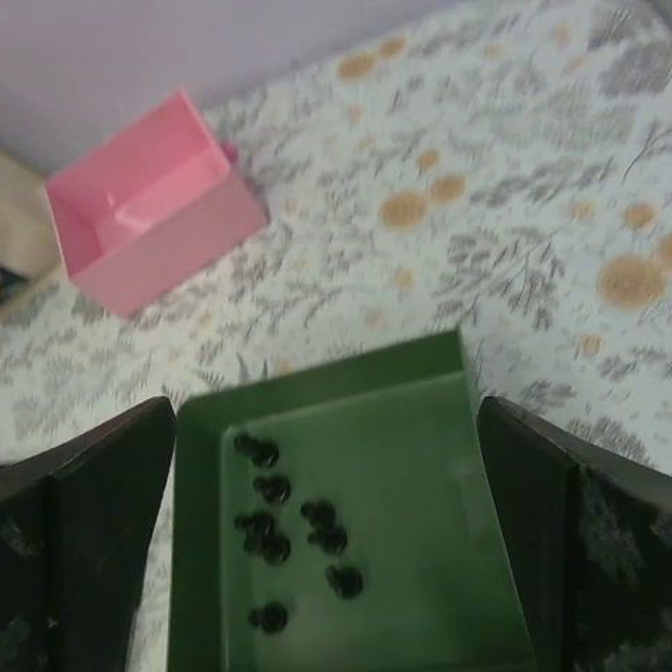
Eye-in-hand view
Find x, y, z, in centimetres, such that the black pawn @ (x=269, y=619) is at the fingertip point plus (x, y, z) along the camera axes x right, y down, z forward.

(-3.6, 15.5, 19.4)

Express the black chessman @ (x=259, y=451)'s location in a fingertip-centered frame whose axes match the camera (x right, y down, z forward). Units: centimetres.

(-4.8, 5.9, 24.4)

